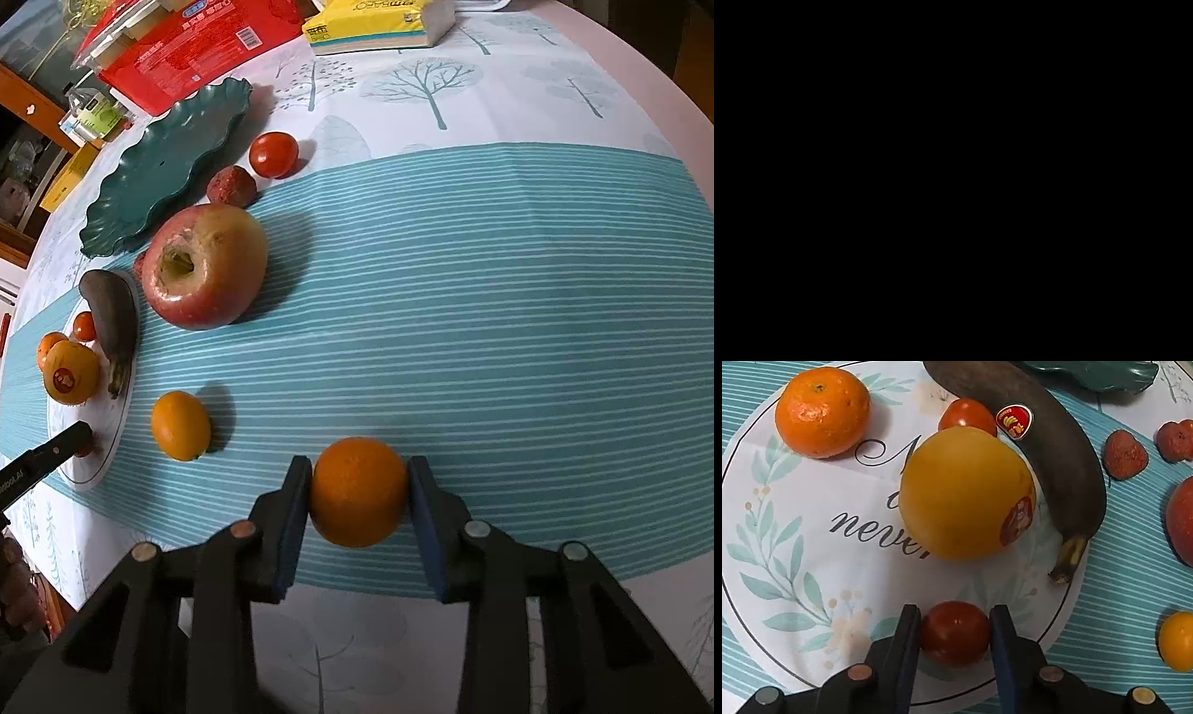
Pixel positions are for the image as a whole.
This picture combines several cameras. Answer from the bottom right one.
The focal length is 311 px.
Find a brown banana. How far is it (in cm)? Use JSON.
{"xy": [1032, 422], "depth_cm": 14.3}
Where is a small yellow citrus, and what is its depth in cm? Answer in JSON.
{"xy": [1182, 641], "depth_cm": 12.9}
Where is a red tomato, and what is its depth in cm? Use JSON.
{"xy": [954, 633], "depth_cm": 10.9}
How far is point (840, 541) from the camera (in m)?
0.132
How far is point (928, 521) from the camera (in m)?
0.108
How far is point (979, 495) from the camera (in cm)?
10.1
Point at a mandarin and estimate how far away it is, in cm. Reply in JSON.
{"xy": [821, 412], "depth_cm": 11.5}
